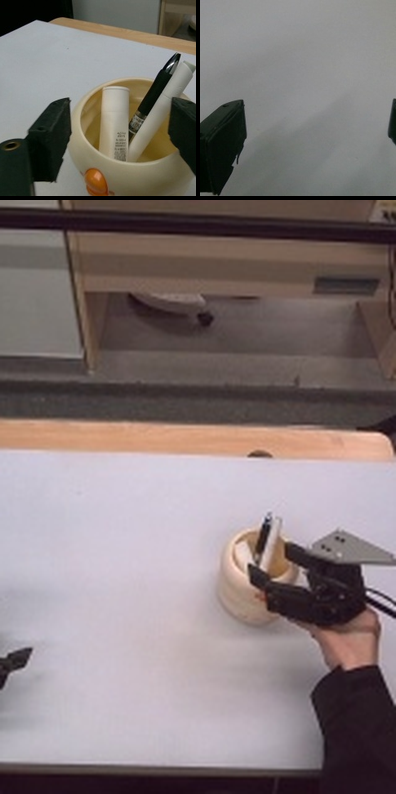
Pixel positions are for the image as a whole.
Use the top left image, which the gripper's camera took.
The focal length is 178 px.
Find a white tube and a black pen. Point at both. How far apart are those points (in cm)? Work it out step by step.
White tube: at (114, 122), depth ~ 13.4 cm
Black pen: at (153, 96), depth ~ 14.0 cm
Gap in the image plane ~ 3.7 cm
Depth gap = 14.0 - 13.4 = 0.6 cm
Straight-line distance = sqrt(gap in the image plane**2 + depth gap**2) = sqrt(3.7**2 + 0.6**2) = 3.7 cm
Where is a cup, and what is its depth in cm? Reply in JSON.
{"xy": [127, 164], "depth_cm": 10.1}
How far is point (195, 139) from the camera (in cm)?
7.3
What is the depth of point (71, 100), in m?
0.290
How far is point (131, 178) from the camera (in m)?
0.098
